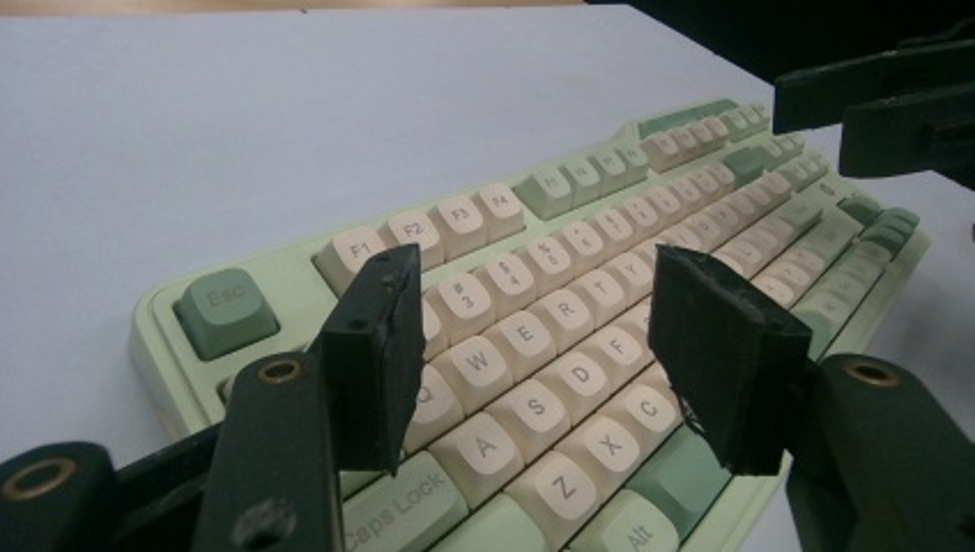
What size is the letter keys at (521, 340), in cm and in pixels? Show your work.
True size ~ 1.7 cm
Opposite edges: (507, 317), (538, 366)
Apparent size = sqrt((538 - 507)**2 + (366 - 317)**2) = 58 px
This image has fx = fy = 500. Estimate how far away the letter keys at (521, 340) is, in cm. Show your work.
Distance = focal length * true size / apparent size = 500 * 1.7 / 58 = 14.7 cm
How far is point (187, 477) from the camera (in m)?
0.07
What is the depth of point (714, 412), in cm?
7.9
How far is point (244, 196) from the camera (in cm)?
20.2
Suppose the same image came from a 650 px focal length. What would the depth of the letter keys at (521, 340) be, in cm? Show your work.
Distance = focal length * true size / apparent size = 650 * 1.7 / 58 = 19.1 cm
